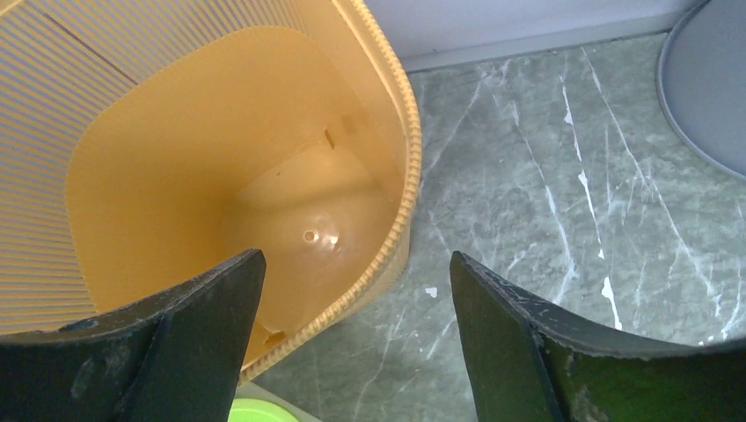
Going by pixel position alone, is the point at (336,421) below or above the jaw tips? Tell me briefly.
In the photo, the point at (336,421) is below the jaw tips.
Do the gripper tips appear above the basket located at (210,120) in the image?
No.
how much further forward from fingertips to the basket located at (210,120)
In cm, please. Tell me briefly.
I'd say 19.9 cm.
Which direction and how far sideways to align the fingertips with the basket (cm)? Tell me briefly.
Something like 14.2 cm left.
